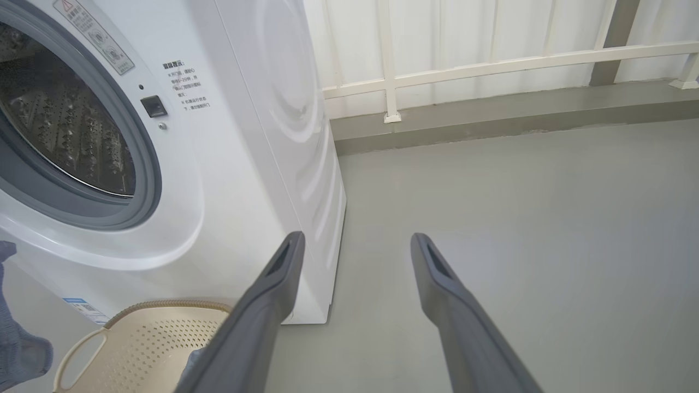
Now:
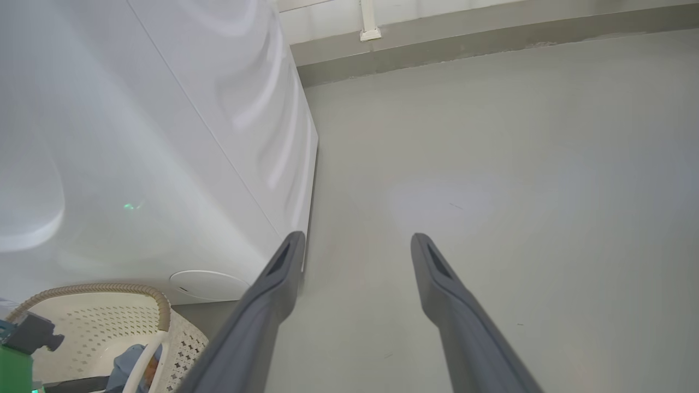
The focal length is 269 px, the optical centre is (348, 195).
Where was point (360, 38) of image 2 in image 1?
[384, 121]
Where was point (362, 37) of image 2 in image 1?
[386, 120]
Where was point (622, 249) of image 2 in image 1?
[588, 305]
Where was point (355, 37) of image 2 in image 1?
[380, 119]
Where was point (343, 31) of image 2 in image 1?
[369, 112]
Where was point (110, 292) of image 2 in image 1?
[189, 307]
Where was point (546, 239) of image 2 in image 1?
[527, 293]
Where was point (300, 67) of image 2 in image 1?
[336, 141]
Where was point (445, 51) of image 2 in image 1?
[454, 134]
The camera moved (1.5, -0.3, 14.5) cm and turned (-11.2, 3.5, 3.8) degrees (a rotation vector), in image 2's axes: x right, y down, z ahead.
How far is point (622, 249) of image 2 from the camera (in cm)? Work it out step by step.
Same point in image 1: (588, 305)
Lens distortion: too large to triangulate
Depth ≈ 36.5 cm
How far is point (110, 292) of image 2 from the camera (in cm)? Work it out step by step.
Same point in image 1: (189, 307)
Lens distortion: too large to triangulate
Depth ≈ 35.9 cm
